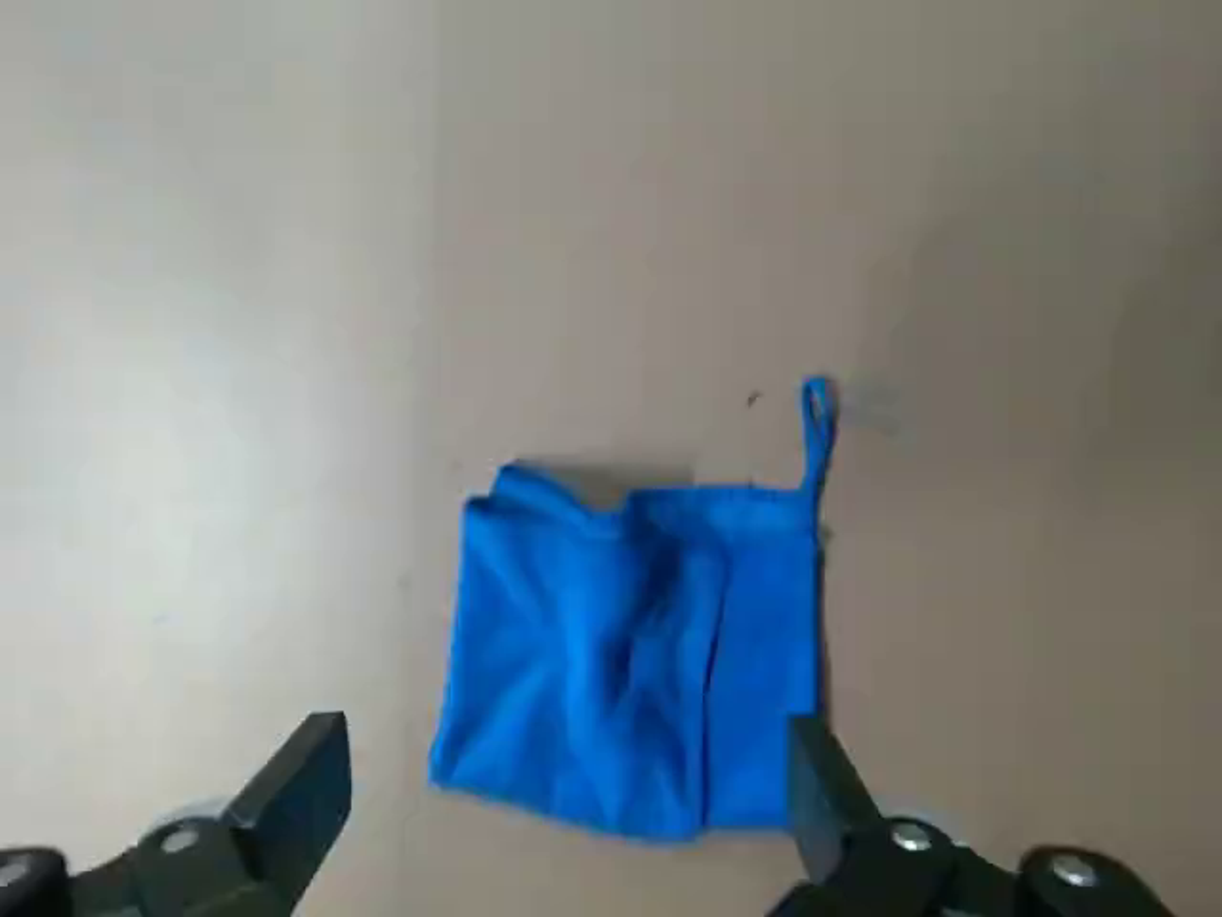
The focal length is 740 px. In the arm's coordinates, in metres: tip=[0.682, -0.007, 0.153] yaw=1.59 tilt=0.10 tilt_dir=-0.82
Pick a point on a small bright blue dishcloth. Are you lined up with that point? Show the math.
Small bright blue dishcloth: at (634, 654)
Where the gripper would land: (616, 542)
Gap right in the image ~ 0.007 m
Gap up in the image ~ -0.046 m
Image right, in the arm's axes = (cos(yaw), sin(yaw)) = (cos(1.59), sin(1.59)) = (-0.019, 1.000)
Image up, in the arm's axes = (-sin(yaw), cos(yaw)) = (-1.000, -0.019)
Move = gap right * image right + gap up * image up = 0.007 * (-0.019, 1.000) + (-0.046) * (-1.000, -0.019) = (0.046, 0.008) m
New position = tip + move = (0.682, -0.007) + (0.046, 0.008) = (0.728, 0.001) m
Length of the move = sqrt(0.046**2 + 0.008**2) = 0.047 m
Lined up (within 0.02 m)? 0.047 >= 0.02, so no
